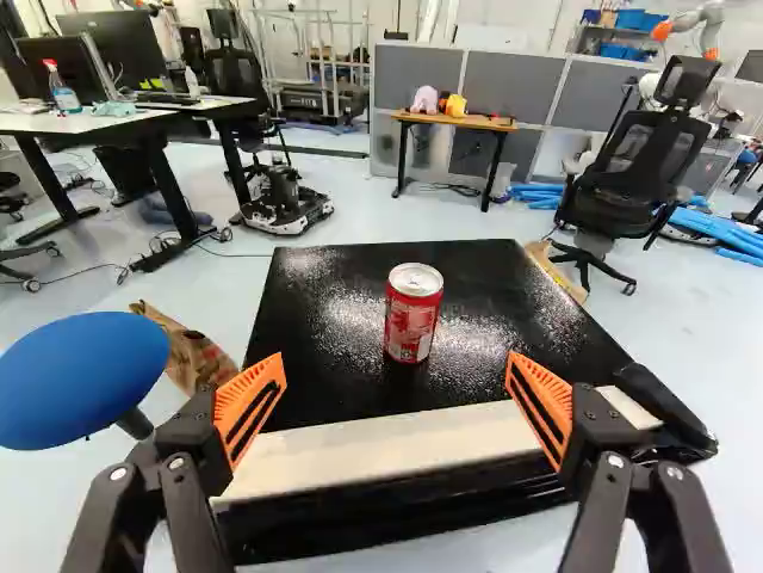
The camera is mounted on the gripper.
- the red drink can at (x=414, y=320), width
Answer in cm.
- Probably around 5.4 cm.
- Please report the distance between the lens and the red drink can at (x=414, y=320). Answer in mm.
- Maybe 290 mm.
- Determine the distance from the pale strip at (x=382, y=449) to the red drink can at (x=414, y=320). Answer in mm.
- They're about 122 mm apart.
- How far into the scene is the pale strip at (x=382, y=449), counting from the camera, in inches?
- I'd say 10.1 in.
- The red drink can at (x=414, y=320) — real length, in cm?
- Probably 11.6 cm.
